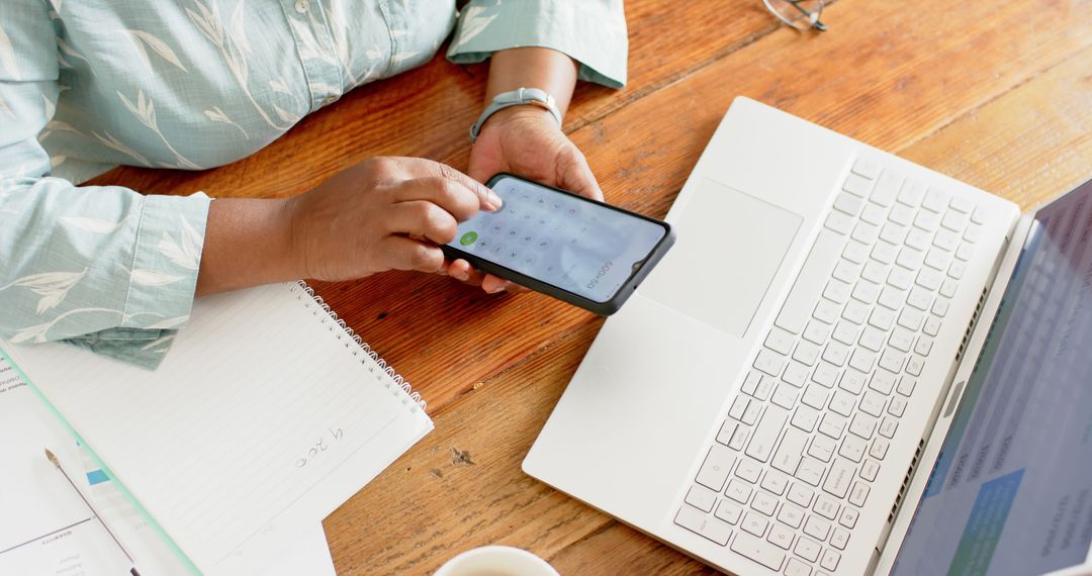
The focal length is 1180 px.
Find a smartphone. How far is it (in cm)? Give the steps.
Pixel: (562, 245)
Edge pixels: (460, 224), (658, 260)
Apparent size = √((658 − 460)² + (260 − 224)²) = 201 px
Actual size ≈ 15.9 cm
Depth = focal length × actual size ÷ apparent size = 1180 × 15.9 ÷ 201 = 93.3 cm
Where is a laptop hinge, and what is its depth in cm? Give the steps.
Pixel: (943, 399)
Edge pixels: (869, 573), (1015, 222)
Apparent size = √((1015 − 869)² + (573 − 222)²) = 380 px
Actual size ≈ 30.1 cm
Depth = focal length × actual size ÷ apparent size = 1180 × 30.1 ÷ 380 = 93.5 cm
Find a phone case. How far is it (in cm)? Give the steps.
Pixel: (564, 292)
Edge pixels: (440, 249), (654, 266)
Apparent size = √((654 − 440)² + (266 − 249)²) = 215 px
Actual size ≈ 16.5 cm
Depth = focal length × actual size ÷ apparent size = 1180 × 16.5 ÷ 215 = 90.6 cm
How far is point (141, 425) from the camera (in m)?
0.903
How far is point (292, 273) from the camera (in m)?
0.953
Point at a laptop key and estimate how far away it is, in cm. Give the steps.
Pixel: (809, 282)
Edge pixels: (787, 329), (834, 232)
Apparent size = √((834 − 787)² + (329 − 232)²) = 108 px
Actual size ≈ 9.0 cm
Depth = focal length × actual size ÷ apparent size = 1180 × 9.0 ÷ 108 = 98.3 cm
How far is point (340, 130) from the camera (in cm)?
106.3
